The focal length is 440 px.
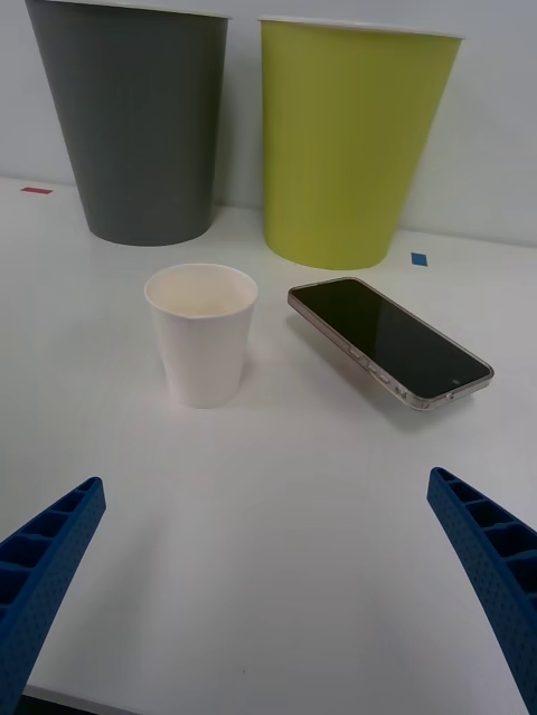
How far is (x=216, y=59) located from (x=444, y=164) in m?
0.323

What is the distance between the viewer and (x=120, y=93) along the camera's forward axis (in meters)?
0.418

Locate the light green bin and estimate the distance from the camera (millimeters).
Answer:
[346,140], 421 millimeters

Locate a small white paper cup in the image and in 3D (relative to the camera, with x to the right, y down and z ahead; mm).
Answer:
(203, 333), at (-38, -15, 261)

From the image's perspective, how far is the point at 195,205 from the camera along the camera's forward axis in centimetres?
53.2

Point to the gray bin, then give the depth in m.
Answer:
[138, 123], 0.438 m

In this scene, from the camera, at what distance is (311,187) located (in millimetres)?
460

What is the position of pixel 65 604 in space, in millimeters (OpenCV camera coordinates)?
(-93, 114, 200)

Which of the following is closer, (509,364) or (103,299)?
(509,364)

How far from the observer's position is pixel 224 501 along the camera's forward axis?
0.251 meters

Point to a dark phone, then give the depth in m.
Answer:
(389,337), 0.333 m

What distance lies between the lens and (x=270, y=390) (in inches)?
13.05

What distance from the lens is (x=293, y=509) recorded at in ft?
0.819

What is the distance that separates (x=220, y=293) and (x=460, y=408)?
199 mm

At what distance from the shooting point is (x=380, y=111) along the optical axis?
40.2 cm

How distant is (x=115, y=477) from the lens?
25.8 cm

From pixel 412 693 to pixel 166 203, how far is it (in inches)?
19.07

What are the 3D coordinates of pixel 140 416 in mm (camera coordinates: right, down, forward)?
(-86, 39, 300)

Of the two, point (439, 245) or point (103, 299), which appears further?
point (439, 245)

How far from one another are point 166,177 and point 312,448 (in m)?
0.355

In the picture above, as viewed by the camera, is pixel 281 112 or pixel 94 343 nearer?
pixel 94 343
